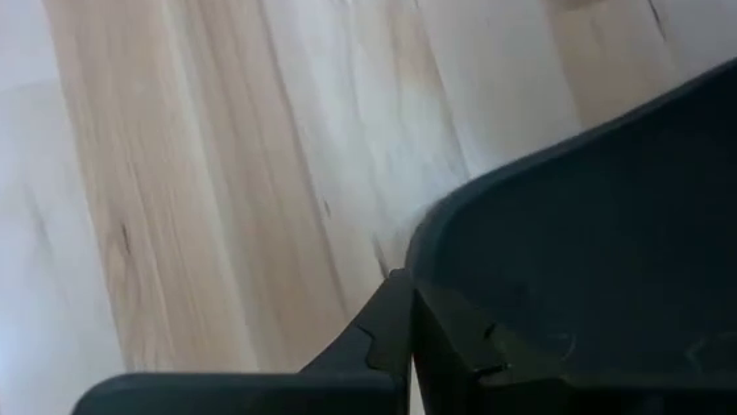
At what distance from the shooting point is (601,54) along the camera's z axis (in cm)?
15.4

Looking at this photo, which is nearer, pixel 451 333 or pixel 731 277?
pixel 451 333

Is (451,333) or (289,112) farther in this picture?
(289,112)

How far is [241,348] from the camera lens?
14.4 cm

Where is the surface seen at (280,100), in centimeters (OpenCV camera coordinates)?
(-3.1, -3.8, 15.3)

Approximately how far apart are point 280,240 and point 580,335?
0.10 m

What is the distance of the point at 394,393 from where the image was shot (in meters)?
0.04

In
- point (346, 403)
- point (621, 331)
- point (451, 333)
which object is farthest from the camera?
point (621, 331)

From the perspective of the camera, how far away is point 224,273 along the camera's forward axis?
14.6 centimetres

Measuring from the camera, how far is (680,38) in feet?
0.51

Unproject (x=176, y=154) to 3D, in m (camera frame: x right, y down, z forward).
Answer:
(-0.068, -0.019, 0.151)

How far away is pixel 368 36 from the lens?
15.5cm

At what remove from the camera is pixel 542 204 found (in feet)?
0.47

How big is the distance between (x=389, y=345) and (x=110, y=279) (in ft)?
0.40

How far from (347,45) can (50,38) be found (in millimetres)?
109

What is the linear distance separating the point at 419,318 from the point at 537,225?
0.242 feet

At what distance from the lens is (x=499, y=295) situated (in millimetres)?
137

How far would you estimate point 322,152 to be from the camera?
0.15 m

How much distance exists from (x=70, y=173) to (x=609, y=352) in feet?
0.63

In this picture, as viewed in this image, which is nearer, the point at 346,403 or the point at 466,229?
the point at 346,403

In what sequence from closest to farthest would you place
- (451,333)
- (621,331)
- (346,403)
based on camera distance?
(346,403) → (451,333) → (621,331)

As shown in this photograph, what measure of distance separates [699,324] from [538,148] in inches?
3.00

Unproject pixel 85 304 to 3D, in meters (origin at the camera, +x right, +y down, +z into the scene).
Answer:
(-0.097, 0.033, 0.145)
